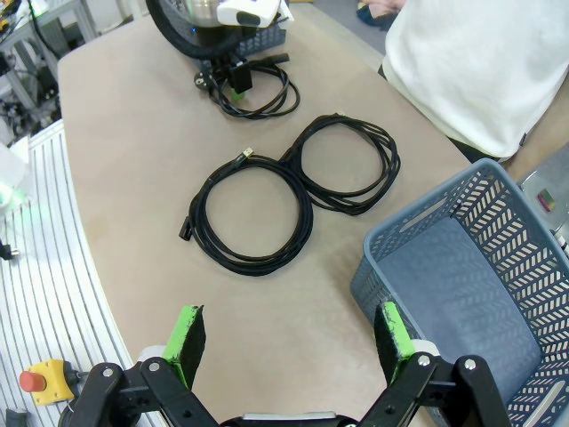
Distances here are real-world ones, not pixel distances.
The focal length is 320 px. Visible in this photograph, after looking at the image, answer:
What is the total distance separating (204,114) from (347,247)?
32.8 centimetres

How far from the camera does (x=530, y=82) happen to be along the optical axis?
354 millimetres

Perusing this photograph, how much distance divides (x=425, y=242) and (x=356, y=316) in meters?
0.14

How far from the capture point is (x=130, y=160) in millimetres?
479

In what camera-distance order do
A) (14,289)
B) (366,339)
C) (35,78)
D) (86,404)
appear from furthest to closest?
1. (35,78)
2. (14,289)
3. (366,339)
4. (86,404)

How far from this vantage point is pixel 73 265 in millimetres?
533

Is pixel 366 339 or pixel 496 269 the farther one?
pixel 496 269

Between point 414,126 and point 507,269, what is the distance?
289mm

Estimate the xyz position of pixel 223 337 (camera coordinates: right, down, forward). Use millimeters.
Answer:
(-73, 140, 365)

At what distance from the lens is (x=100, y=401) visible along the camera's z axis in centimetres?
7.0

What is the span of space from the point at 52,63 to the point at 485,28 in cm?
211.9

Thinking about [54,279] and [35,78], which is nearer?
[54,279]

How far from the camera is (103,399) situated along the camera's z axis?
2.80 inches

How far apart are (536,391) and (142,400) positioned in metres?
0.45

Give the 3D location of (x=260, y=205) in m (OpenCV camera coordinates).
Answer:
(-0.034, -0.022, 0.444)

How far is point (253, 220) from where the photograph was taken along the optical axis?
0.43 m

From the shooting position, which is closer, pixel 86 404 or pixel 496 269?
pixel 86 404

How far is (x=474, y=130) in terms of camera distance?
470mm

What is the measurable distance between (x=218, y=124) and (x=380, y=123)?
27.4 cm

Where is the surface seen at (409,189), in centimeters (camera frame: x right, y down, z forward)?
(18.9, -4.8, 46.1)

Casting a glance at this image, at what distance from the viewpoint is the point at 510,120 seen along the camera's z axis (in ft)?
1.36

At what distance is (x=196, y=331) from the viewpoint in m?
0.12

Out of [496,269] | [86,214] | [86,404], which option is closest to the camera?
[86,404]
